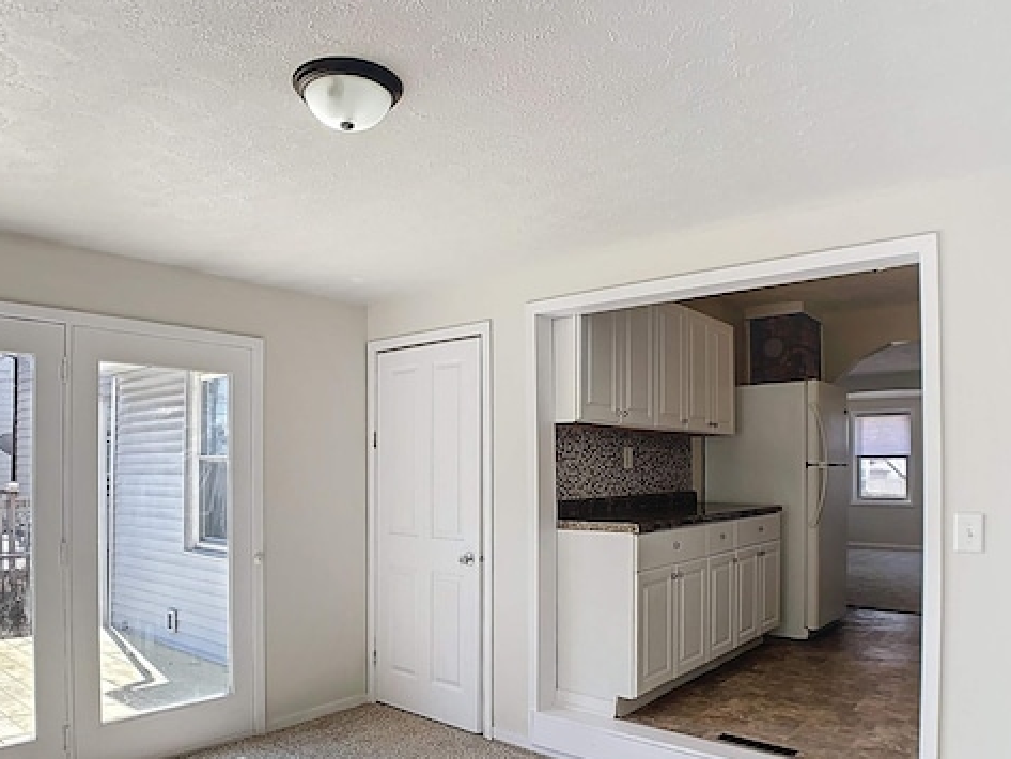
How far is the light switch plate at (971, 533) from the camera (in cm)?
256.6
